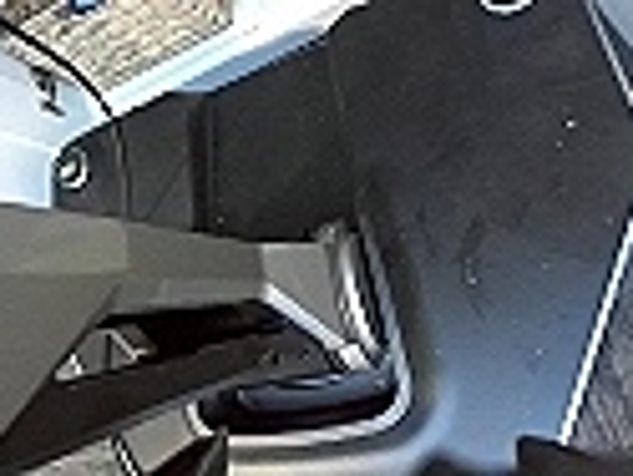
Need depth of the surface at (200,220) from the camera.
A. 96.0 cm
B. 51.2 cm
B
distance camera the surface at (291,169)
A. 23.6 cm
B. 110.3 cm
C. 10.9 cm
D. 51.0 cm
D
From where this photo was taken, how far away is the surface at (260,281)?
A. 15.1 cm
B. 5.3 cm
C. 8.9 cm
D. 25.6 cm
D
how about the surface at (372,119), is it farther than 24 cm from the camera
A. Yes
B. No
A
